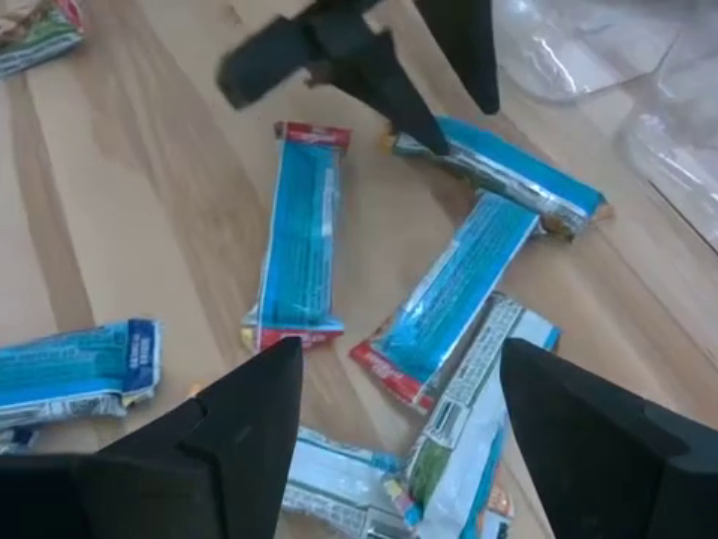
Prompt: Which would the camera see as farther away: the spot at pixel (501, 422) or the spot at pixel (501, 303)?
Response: the spot at pixel (501, 303)

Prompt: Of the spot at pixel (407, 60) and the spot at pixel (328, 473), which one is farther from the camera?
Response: the spot at pixel (407, 60)

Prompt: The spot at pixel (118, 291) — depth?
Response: about 8.6 inches

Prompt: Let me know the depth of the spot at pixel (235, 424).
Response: about 2.6 inches

